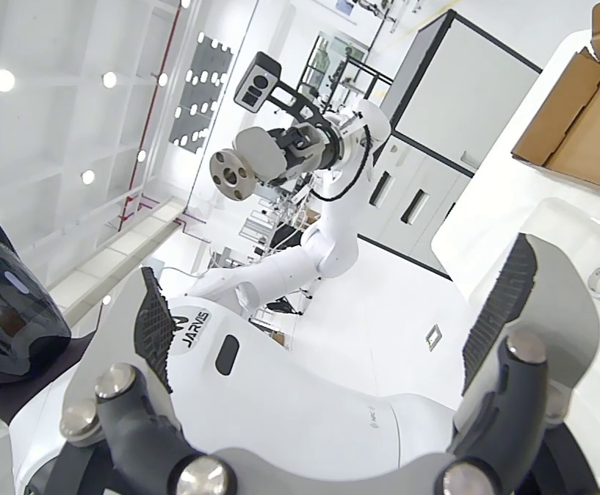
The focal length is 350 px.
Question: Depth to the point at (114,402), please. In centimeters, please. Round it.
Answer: 7

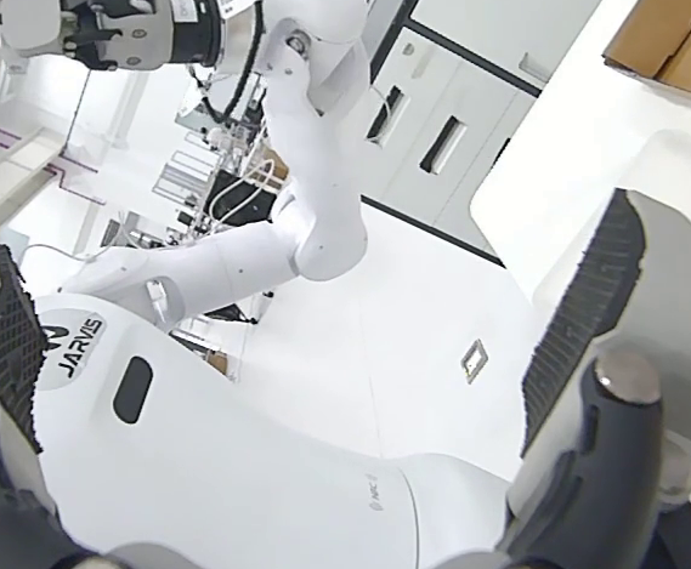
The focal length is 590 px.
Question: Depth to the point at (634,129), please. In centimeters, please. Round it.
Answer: 67

